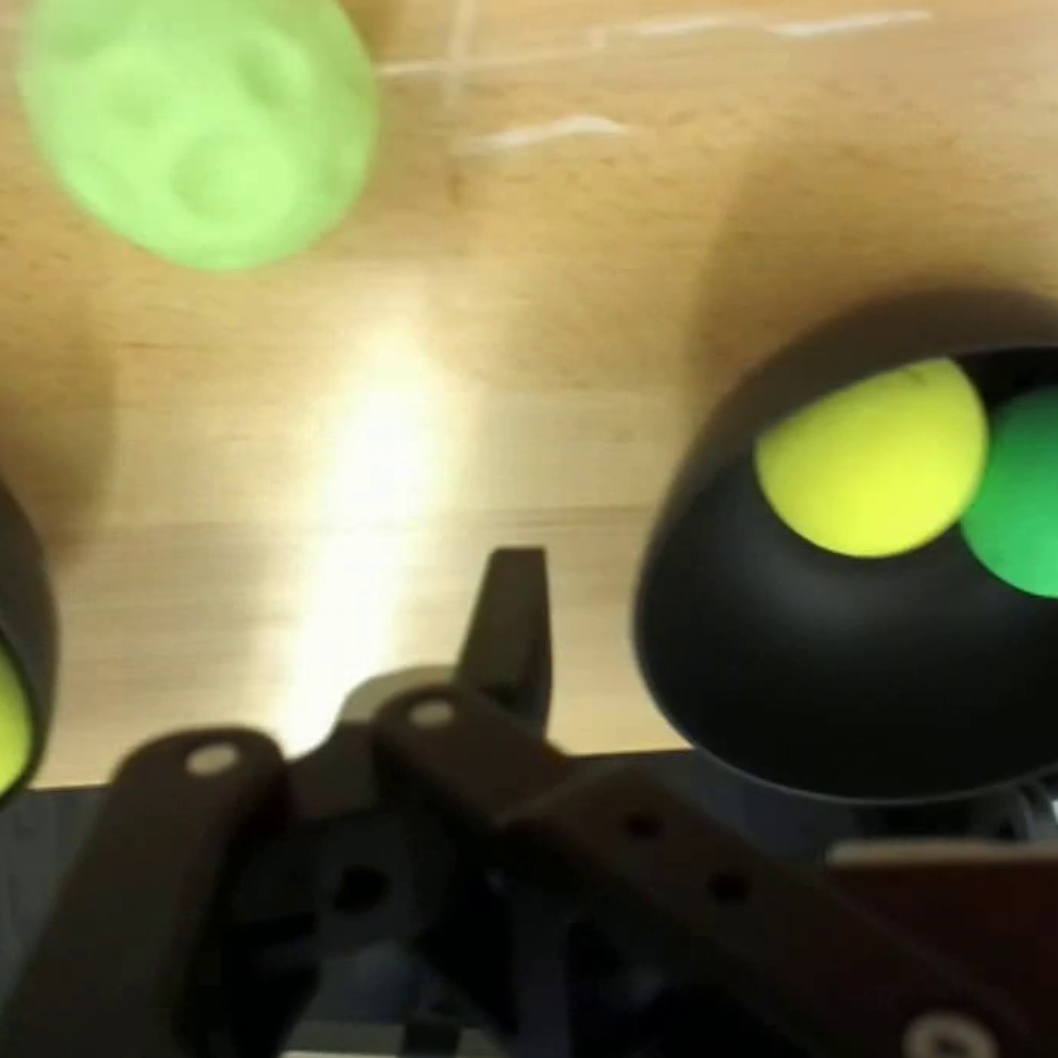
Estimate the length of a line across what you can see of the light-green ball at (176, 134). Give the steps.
True size ≈ 6.4 cm
Opposite edges: (31, 134), (377, 134)
Size in the image = 377 - 31 = 346 px
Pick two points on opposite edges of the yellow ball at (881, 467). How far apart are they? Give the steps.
True size ≈ 6.0 cm
Opposite edges: (779, 518), (984, 416)
Size in the image = √((984 - 779)² + (518 - 416)²) = 229 px
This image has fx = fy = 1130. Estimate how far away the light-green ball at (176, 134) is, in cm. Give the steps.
Depth = focal length · true size / size in the image = 1130 · 6.4 / 346 = 20.9 cm
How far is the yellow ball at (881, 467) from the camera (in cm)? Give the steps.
Depth = focal length · true size / size in the image = 1130 · 6.0 / 229 = 29.6 cm
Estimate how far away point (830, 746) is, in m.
0.349
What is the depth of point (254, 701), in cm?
40.0
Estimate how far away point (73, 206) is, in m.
0.277
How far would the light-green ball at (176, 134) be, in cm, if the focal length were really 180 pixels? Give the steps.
Depth = focal length · true size / size in the image = 180 · 6.4 / 346 = 3.3 cm
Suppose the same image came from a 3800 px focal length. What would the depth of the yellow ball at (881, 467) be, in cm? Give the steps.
Depth = focal length · true size / size in the image = 3800 · 6.0 / 229 = 99.6 cm
